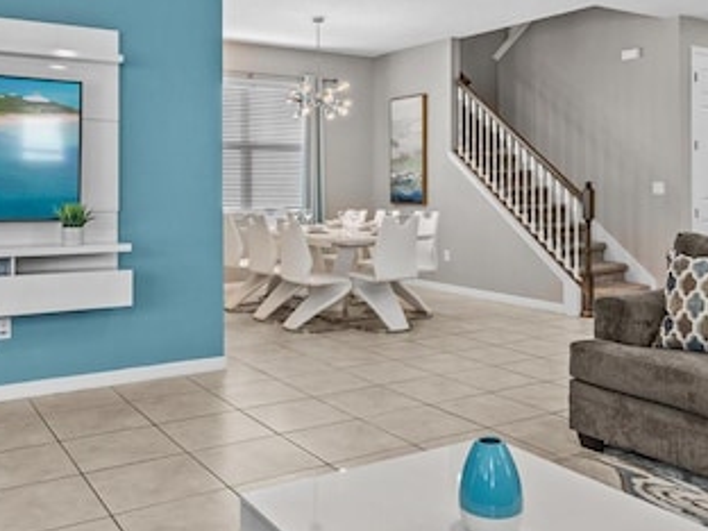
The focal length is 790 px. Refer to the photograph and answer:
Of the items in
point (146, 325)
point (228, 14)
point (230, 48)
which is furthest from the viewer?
point (230, 48)

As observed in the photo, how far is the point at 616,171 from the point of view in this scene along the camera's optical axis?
26.5ft

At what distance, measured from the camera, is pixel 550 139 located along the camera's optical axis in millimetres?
8859

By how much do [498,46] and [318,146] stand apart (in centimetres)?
254

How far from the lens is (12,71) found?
4.16 metres

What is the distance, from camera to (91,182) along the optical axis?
14.6 ft

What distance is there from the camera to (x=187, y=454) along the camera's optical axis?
3.52 m

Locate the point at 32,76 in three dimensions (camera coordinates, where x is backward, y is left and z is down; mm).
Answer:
(-4199, 1774, -1048)

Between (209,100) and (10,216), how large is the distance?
4.47 ft

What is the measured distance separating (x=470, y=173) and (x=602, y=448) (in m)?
5.04

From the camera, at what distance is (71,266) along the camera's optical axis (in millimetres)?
4415

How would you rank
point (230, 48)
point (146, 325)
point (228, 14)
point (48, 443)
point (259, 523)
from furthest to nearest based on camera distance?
point (230, 48)
point (228, 14)
point (146, 325)
point (48, 443)
point (259, 523)

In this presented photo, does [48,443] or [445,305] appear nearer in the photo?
[48,443]

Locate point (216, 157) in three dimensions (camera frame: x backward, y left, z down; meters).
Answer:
(-4.88, 0.87, -0.69)

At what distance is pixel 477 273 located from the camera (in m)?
8.26

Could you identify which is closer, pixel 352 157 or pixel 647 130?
pixel 647 130

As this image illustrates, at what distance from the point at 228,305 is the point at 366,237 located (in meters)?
1.62

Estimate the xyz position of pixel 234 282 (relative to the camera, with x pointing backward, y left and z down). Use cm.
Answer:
(-871, 132, 16)

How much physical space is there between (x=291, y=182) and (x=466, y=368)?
14.6 feet

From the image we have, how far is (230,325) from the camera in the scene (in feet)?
21.5

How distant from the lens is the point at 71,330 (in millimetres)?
4508

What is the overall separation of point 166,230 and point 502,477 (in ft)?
10.9
